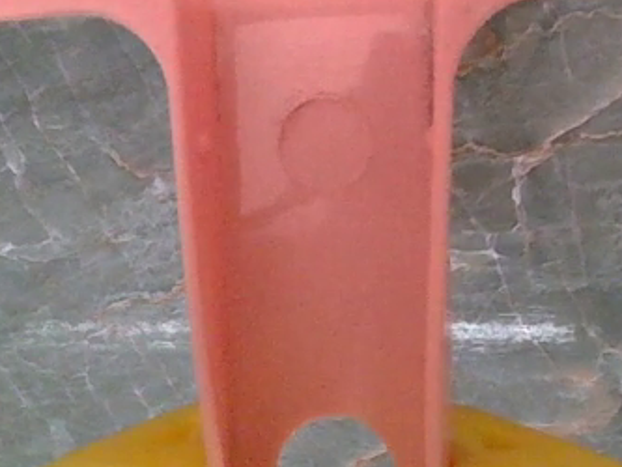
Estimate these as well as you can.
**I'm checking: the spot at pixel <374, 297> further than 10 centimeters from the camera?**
No.

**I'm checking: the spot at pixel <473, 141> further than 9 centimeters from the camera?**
Yes.

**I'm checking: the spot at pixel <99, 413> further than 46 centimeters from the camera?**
No.

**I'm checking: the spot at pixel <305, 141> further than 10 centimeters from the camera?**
No.

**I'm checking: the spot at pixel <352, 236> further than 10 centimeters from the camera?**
No.

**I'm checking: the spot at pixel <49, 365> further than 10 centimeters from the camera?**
Yes.

